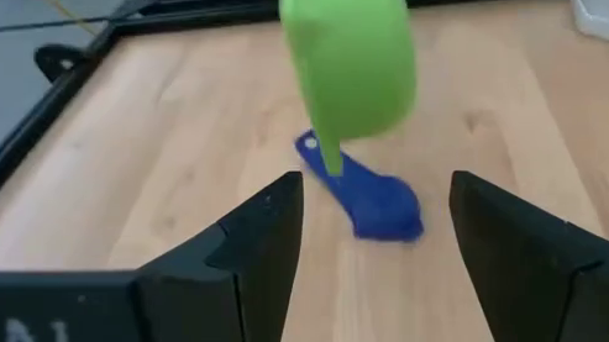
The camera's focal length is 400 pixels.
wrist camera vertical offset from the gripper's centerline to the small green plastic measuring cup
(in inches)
Move 1.9 inches up.
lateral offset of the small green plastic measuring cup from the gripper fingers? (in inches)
About 0.4 inches to the left, I think.
